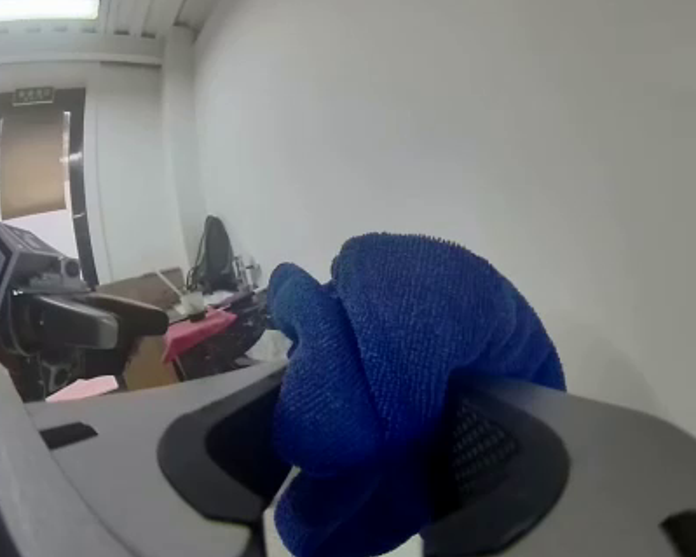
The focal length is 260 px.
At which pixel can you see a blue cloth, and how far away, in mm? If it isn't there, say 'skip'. (391, 388), 79 millimetres
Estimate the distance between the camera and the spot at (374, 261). 92 millimetres.
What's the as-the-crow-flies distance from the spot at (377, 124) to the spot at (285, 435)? 686 millimetres.
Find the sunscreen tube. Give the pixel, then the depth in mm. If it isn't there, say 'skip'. skip
